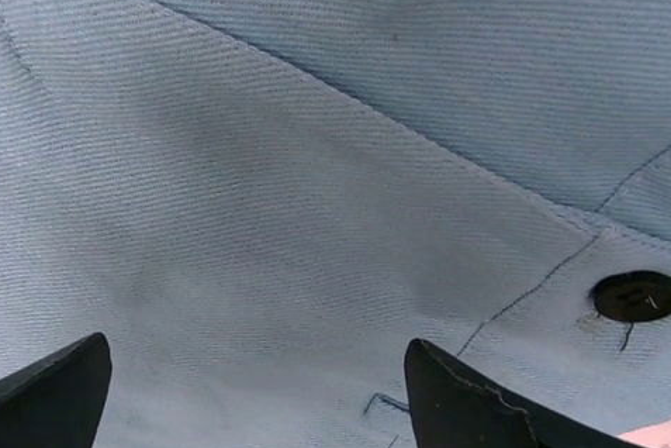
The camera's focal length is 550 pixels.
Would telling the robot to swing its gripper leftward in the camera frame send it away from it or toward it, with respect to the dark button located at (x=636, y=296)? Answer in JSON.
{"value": "away from it"}
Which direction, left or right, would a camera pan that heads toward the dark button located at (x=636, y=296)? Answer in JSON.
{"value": "right"}
